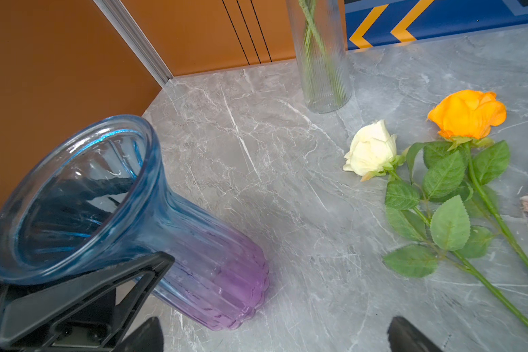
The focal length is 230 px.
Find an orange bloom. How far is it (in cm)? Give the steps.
Position in the image: (465, 115)
Endpoints: (452, 94), (484, 136)
Apparent size = √((484 - 452)² + (136 - 94)²) = 53 px
Real size ≈ 6.1 cm
Distance = focal length × real size / apparent size = 230 × 6.1 / 53 = 26.5 cm
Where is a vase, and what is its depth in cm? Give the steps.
Position in the image: (315, 20)
Endpoints: (296, 58), (345, 49)
Apparent size = √((345 - 296)² + (58 - 49)²) = 50 px
Real size ≈ 7.7 cm
Distance = focal length × real size / apparent size = 230 × 7.7 / 50 = 35.4 cm
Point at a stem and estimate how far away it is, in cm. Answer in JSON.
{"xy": [506, 231], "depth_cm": 23.0}
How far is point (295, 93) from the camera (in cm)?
48.5
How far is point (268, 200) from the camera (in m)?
0.369
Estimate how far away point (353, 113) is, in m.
0.399
